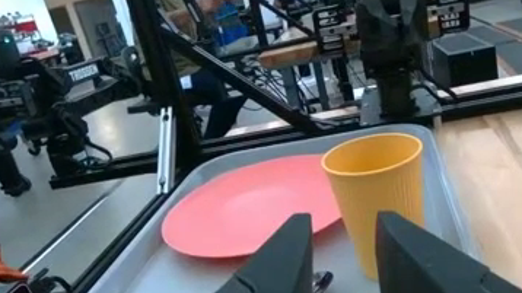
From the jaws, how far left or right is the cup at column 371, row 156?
right by 4.5 centimeters

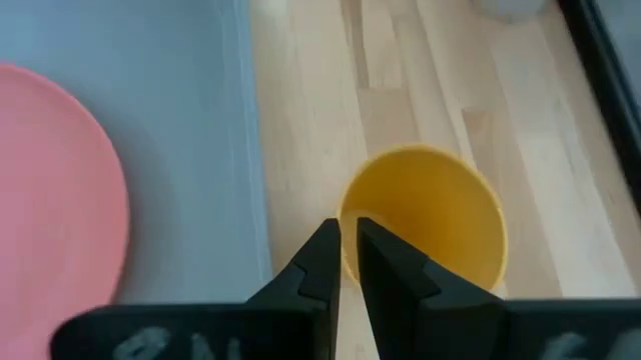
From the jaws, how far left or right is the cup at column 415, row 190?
right by 4.0 centimeters

